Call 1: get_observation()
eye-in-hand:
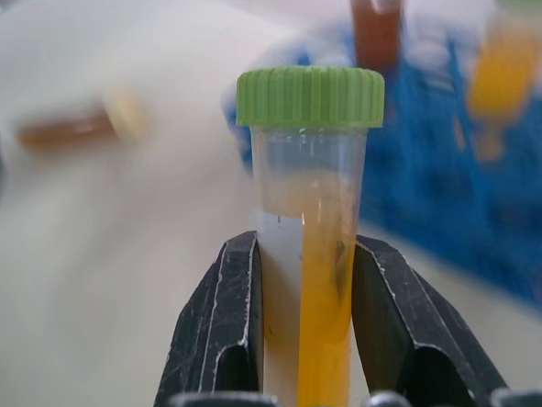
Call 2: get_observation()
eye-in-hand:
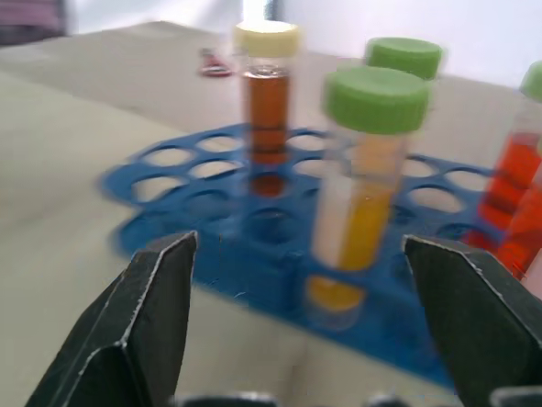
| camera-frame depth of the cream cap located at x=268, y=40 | 17.4 cm. |
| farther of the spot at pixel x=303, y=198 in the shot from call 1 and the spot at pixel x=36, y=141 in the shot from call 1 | The spot at pixel x=36, y=141 in the shot from call 1. |
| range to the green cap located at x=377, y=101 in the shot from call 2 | 10.6 cm. |
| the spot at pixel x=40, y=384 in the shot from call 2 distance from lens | 5.5 cm. |
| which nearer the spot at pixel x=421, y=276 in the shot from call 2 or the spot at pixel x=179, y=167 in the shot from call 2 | The spot at pixel x=421, y=276 in the shot from call 2. |
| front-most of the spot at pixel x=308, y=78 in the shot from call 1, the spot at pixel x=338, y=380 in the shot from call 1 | The spot at pixel x=308, y=78 in the shot from call 1. |
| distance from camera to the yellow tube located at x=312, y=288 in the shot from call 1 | 8.0 cm. |
